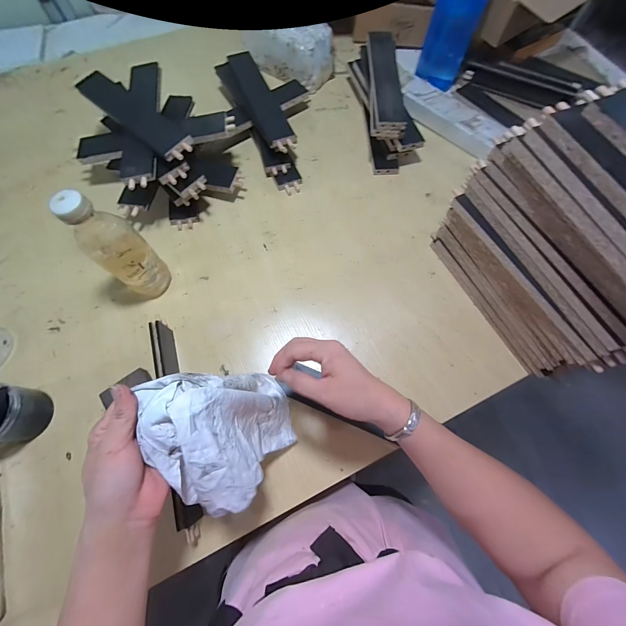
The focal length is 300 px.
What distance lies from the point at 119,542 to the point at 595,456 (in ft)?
6.043

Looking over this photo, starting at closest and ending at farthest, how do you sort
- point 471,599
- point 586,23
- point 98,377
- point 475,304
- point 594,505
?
point 471,599 < point 98,377 < point 475,304 < point 594,505 < point 586,23

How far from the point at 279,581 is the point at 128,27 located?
1.311m

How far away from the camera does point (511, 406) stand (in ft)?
4.374

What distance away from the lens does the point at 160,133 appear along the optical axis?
511 millimetres

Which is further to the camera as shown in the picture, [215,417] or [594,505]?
[594,505]

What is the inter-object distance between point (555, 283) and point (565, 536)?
10.97 inches

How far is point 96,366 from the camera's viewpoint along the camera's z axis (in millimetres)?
490

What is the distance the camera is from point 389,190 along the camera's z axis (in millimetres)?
633

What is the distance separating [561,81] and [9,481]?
140.3 centimetres

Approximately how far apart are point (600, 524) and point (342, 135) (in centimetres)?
181.1

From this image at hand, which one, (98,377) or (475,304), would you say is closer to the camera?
(98,377)

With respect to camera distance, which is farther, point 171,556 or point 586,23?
point 586,23

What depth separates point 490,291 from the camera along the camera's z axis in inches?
19.57

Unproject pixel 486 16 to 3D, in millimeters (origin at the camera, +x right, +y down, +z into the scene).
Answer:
(393, -674, 674)

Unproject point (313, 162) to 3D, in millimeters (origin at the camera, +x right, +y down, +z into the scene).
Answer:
(0, -335, 660)

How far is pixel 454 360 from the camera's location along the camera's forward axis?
509mm

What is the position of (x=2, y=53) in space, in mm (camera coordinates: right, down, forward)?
(-825, -690, 788)

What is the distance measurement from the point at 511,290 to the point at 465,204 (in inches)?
5.90

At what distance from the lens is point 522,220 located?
0.393 m

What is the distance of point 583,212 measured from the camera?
318 millimetres

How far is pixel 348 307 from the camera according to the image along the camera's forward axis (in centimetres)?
53.7

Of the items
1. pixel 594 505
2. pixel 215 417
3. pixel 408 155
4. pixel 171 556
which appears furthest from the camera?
pixel 594 505
